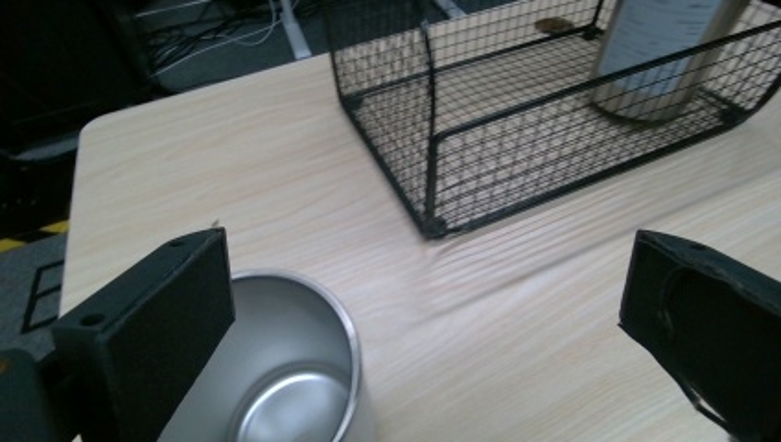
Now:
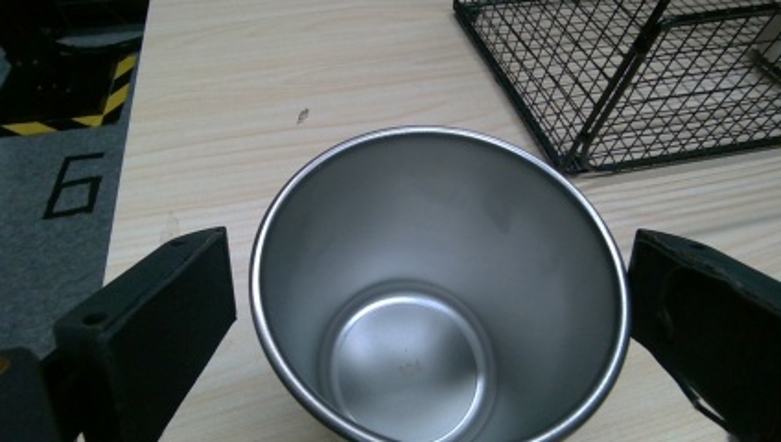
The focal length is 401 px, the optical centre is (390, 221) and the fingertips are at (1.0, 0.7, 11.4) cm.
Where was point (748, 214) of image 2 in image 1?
[582, 244]
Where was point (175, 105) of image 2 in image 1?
[105, 239]
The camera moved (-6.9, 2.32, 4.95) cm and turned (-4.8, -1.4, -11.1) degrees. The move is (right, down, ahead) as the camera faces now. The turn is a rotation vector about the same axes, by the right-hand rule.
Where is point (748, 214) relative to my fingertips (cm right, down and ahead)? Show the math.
Same point in image 1: (582, 244)
Lens distortion: small
Corrected for the turn = (582, 244) rotated by (4.8, 1.4, 11.1) degrees = (588, 248)
Disparity in x = 588 - 748 = -160 px
Pixels from centre = 588 - 390 = 198 px
Depth = (focal length * move right - pixels from centre * move ahead) / disparity = (401 * (-6.9) - 198 * 4.95) / (-160) = (-2766.9 - 980.1) / (-160) = -3747 / (-160) = 23.4 cm
Right of the camera: about 21.1 cm
Down from the camera: about -0.4 cm
Offset = (right, down, depth) - fingertips = (21.1, -0.4, 23.4) - (1.0, 0.7, 11.4) = (20.1, -1.1, 12.0) cm
If I closed now, would that point be between the fingertips? no
